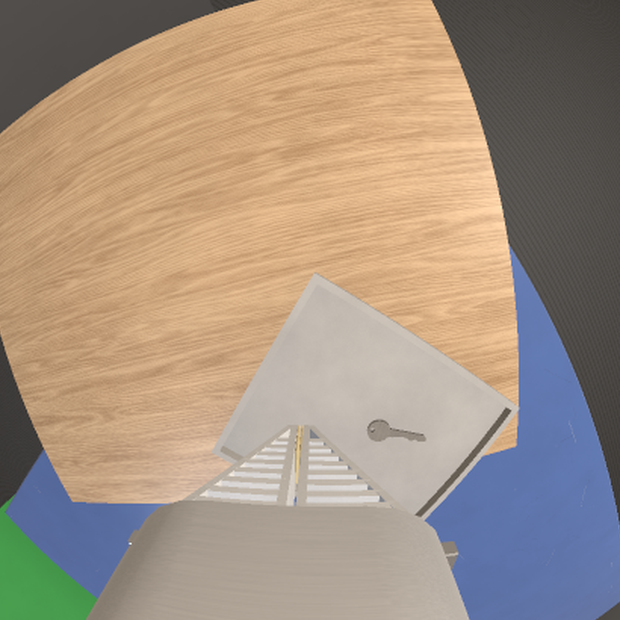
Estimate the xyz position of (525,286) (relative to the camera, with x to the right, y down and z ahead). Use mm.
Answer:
(175, -24, 245)

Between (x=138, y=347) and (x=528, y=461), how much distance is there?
1.251 feet

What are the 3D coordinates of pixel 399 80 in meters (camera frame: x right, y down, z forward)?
(0.070, -0.181, 0.225)

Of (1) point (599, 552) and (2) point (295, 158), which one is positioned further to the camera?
(1) point (599, 552)

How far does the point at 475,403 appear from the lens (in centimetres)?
25.9

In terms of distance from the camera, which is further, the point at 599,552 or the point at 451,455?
the point at 599,552

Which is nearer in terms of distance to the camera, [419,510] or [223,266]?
[223,266]

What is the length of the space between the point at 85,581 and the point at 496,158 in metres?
1.484

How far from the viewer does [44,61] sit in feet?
0.763

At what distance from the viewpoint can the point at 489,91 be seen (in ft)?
3.021

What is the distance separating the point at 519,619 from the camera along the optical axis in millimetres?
318

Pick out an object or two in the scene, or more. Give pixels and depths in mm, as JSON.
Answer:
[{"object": "tray", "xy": [362, 384], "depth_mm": 261}, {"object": "key", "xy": [387, 431], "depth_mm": 263}]

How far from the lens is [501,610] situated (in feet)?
1.023

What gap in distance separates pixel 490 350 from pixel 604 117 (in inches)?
57.92

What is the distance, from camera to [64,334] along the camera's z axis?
27.0cm

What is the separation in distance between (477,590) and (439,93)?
21.51 inches

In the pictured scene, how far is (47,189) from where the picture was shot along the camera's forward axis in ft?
0.815

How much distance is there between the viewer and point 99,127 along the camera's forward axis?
0.238 m
